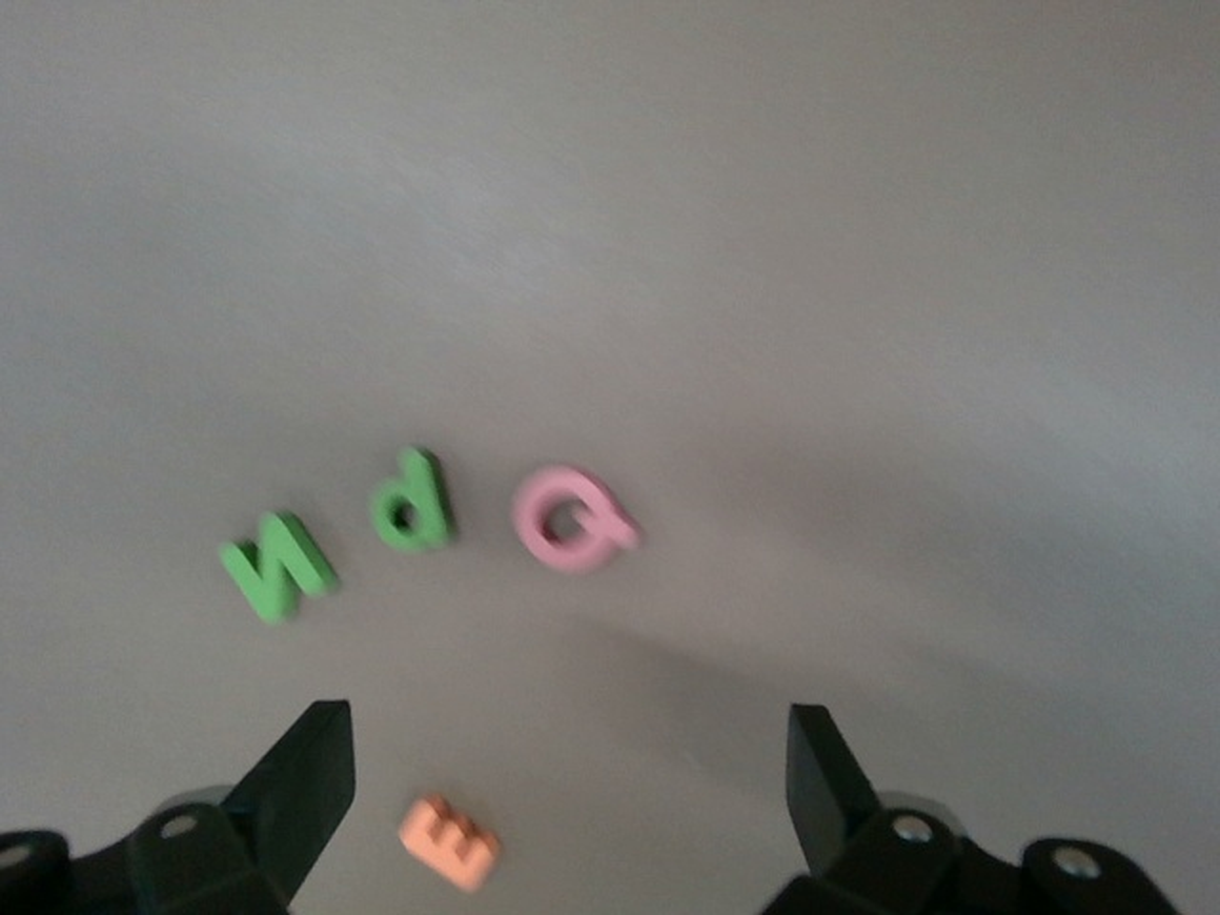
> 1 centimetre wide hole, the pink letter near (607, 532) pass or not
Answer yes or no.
no
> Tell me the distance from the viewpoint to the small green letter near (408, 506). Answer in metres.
about 0.257 metres
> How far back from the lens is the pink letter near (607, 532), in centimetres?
about 24.2 centimetres
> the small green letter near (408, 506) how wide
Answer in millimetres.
about 26 millimetres
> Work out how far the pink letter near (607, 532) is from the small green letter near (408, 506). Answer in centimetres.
about 7.1 centimetres
